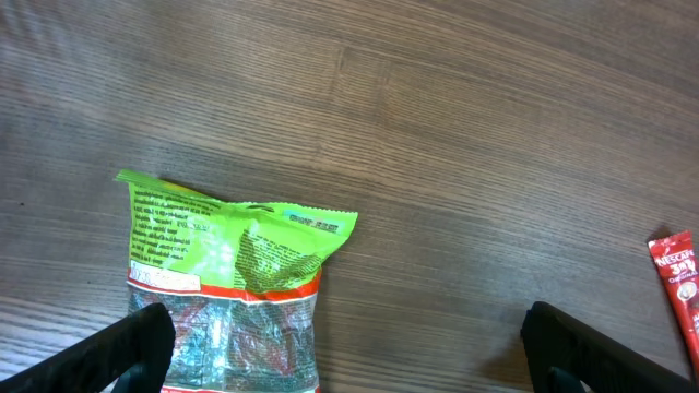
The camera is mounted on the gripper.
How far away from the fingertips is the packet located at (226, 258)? 0.138 m
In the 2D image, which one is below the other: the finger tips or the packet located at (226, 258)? the finger tips
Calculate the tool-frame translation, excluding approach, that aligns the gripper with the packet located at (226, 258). 0.073 m to the left, 0.054 m down
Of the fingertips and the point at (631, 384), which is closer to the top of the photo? the fingertips
